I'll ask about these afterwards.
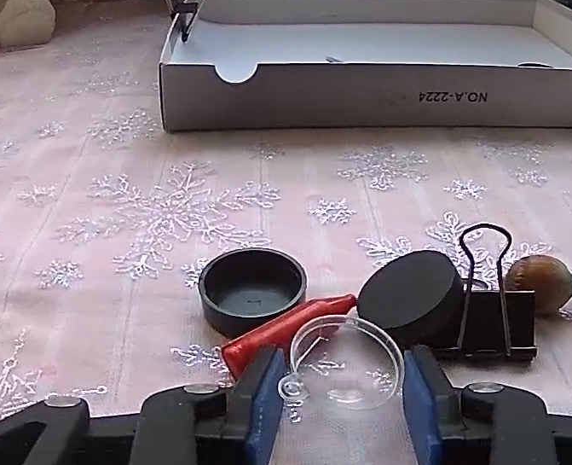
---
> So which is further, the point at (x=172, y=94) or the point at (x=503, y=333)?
Checking the point at (x=172, y=94) against the point at (x=503, y=333), the farther from the camera turns out to be the point at (x=172, y=94).
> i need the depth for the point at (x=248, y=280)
The distance from the camera to the point at (x=248, y=280) is 0.205 m.
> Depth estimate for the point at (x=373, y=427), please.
The image puts the point at (x=373, y=427) at a depth of 0.163 m.
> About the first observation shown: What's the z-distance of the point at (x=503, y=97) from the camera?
Seen from the camera, the point at (x=503, y=97) lies at a depth of 0.314 m.
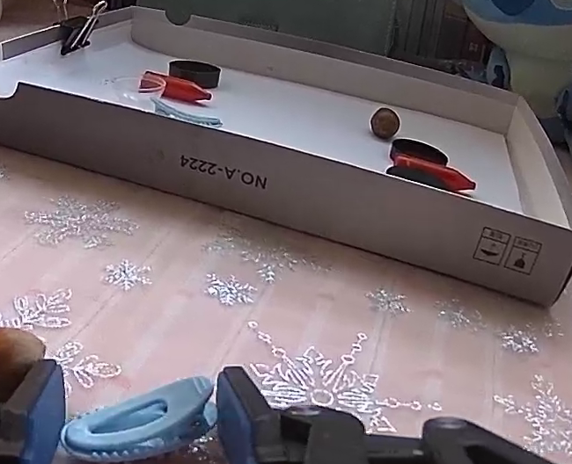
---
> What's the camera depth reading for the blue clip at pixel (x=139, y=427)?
The distance between the lens and the blue clip at pixel (x=139, y=427) is 0.144 m.
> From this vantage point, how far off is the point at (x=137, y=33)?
In camera coordinates, the point at (x=137, y=33) has a depth of 0.482 m.
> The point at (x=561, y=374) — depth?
The distance from the camera to the point at (x=561, y=374) is 0.225 m.
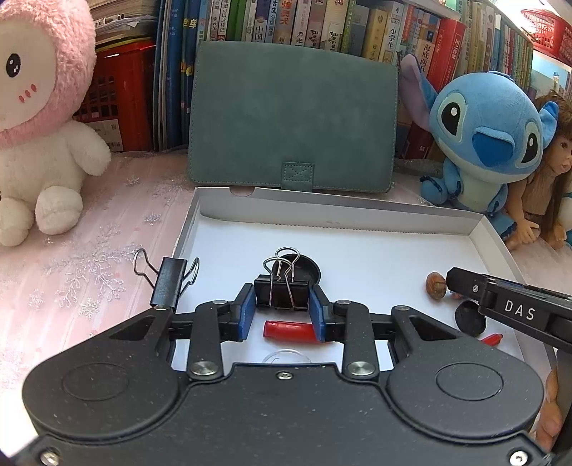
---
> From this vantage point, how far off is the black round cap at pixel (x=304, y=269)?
In camera coordinates, the black round cap at pixel (x=304, y=269) has a depth of 0.189 m.
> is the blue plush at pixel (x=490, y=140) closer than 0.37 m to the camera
Yes
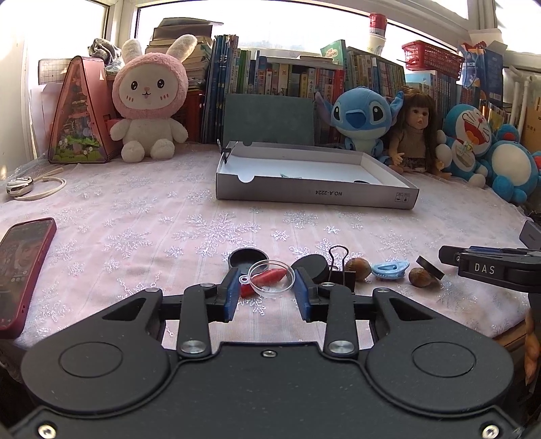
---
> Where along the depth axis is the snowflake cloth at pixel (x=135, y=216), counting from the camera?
The scene depth at the snowflake cloth at pixel (x=135, y=216) is 0.267 m.
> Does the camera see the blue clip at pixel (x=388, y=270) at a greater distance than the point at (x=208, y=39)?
No
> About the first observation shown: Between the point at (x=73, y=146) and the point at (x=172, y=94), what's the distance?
The point at (x=172, y=94) lies at a distance from the point at (x=73, y=146) of about 0.056 m.
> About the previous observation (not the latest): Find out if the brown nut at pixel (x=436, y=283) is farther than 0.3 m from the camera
No
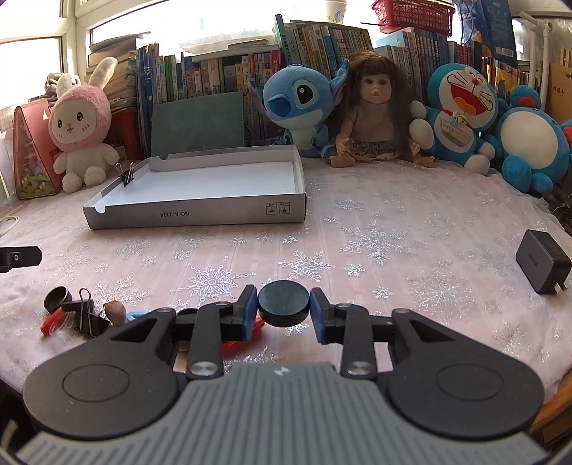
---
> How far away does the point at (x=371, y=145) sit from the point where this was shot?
The point at (x=371, y=145) has a depth from the camera of 0.489 m.
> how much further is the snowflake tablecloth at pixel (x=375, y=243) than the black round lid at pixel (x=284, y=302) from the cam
Behind the black round lid at pixel (x=284, y=302), at a greater camera distance, sits the snowflake tablecloth at pixel (x=375, y=243), by 0.131 m.
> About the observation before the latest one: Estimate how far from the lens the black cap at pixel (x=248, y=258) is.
The distance from the camera to the black cap at pixel (x=248, y=258) comes out to 0.210 m.
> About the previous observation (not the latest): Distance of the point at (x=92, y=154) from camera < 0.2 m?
No
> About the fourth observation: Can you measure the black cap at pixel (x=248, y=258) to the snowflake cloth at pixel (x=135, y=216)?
The actual distance between the black cap at pixel (x=248, y=258) and the snowflake cloth at pixel (x=135, y=216) is close to 0.154 m.
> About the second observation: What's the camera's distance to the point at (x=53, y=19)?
The point at (x=53, y=19) has a depth from the camera of 0.539 m.
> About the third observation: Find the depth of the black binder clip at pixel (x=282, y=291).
The camera is separated from the black binder clip at pixel (x=282, y=291) by 0.159 m.
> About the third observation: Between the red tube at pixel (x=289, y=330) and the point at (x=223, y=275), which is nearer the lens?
Of the point at (x=223, y=275) and the red tube at pixel (x=289, y=330), nearest the camera position is the red tube at pixel (x=289, y=330).
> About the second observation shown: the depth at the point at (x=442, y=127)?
By my estimate, the point at (x=442, y=127) is 0.441 m from the camera.
